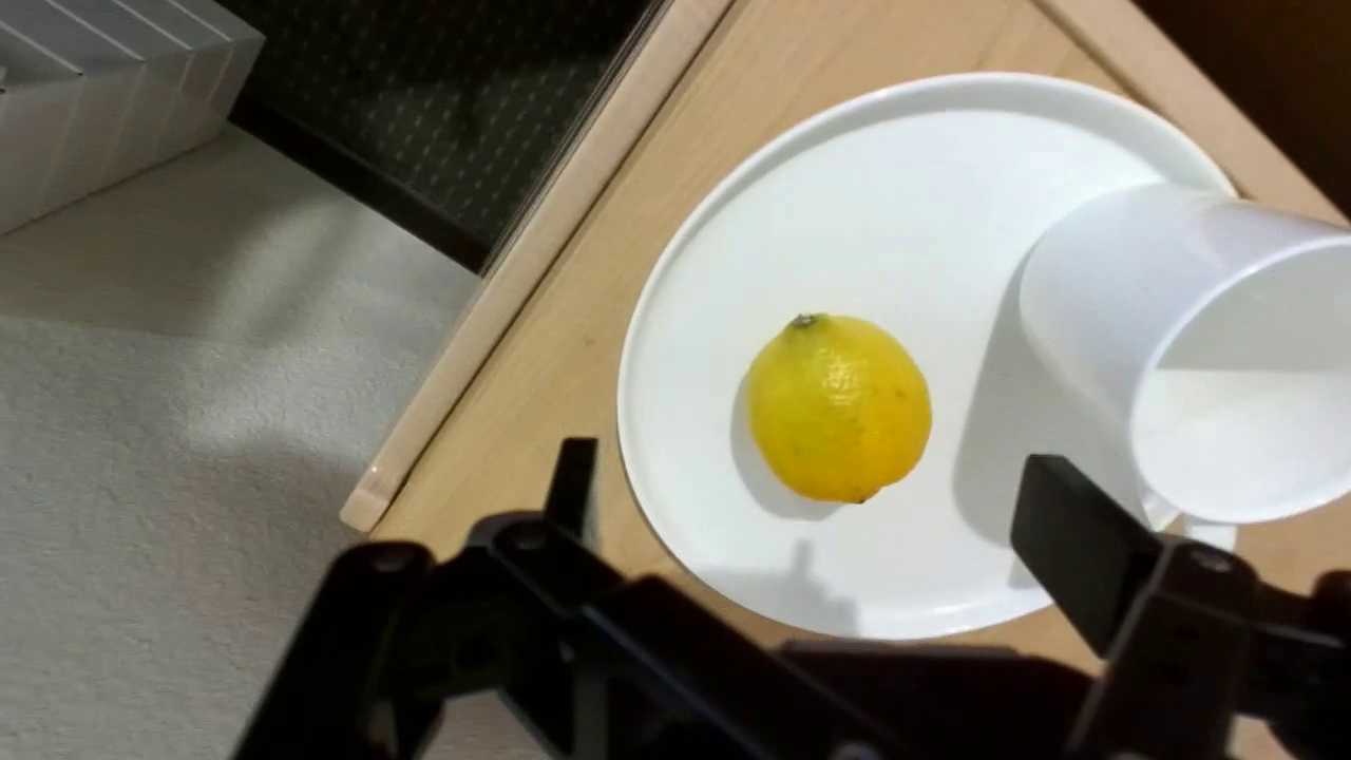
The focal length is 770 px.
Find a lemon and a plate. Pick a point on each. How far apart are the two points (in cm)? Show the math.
Lemon: pixel (842, 412), depth ≈ 27.0 cm
Plate: pixel (909, 191), depth ≈ 29.6 cm
Gap in the image plane ≈ 8.9 cm
Depth gap = 29.6 - 27.0 = 2.6 cm
Total distance = √(gap in the image plane² + depth gap²) = √(8.9² + 2.6²) = 9.3 cm
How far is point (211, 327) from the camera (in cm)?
62.6
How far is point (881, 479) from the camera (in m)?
0.286
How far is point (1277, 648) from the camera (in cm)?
11.2
